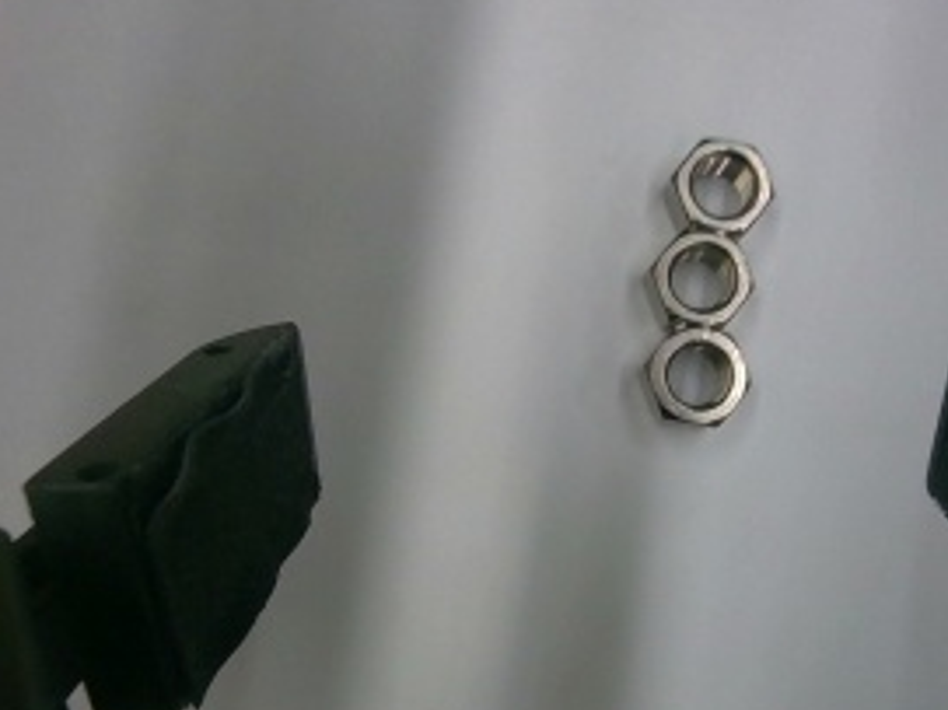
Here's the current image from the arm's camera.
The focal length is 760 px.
When handing tools across in bottom-to-top image order, which of the small nut at x=725, y=159 or the gripped nut at x=708, y=414 passes over last? The small nut.
Suppose the small nut at x=725, y=159 and a cup placed at the exact middle of the image trade positions. Which way does the cup travel, right or left? Right.
